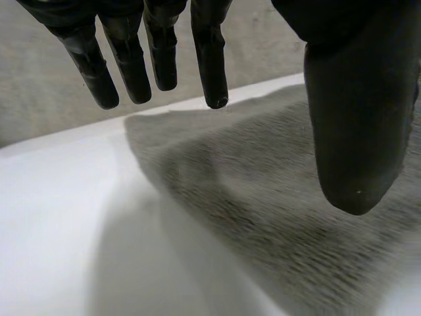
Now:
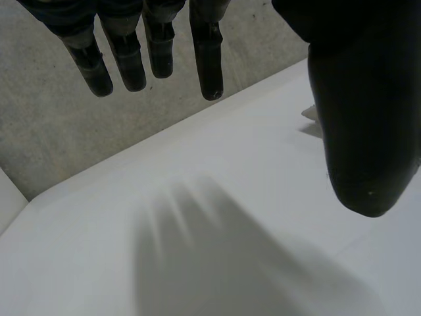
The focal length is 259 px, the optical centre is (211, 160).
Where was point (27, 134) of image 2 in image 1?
[9, 86]
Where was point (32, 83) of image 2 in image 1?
[21, 37]
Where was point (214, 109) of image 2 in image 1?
[195, 102]
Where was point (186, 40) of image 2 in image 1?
[183, 29]
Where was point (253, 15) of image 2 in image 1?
[255, 19]
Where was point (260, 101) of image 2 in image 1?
[237, 105]
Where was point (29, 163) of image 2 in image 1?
[6, 114]
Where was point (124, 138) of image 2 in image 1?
[103, 111]
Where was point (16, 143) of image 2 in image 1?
out of view
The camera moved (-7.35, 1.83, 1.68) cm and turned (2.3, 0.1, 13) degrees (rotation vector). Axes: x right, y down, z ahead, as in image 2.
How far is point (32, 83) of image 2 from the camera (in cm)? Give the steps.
Match in image 1: (21, 37)
Lens distortion: small
Corrected for the turn = (21, 37) rotated by (-2.3, -0.1, -13) degrees = (2, 94)
Disparity in x = 2 - 32 = -30 px
Pixels from centre = 2 - 211 = -209 px
Depth = (focal length × move right - pixels from centre × move ahead) / disparity = (259 × (-7.35) - (-209) × 1.68) / (-30) = (-1903.65 - (-351.12)) / (-30) = -1552.53 / (-30) = 51.8 cm
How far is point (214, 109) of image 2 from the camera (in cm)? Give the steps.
Match in image 1: (195, 102)
Lens distortion: small
Corrected for the turn = (195, 102) rotated by (-2.3, -0.1, -13) degrees = (183, 118)
Disparity in x = 183 - 214 = -31 px
Pixels from centre = 183 - 211 = -28 px
Depth = (focal length × move right - pixels from centre × move ahead) / disparity = (259 × (-7.35) - (-28) × 1.68) / (-31) = (-1903.65 - (-47.04)) / (-31) = -1856.61 / (-31) = 59.9 cm
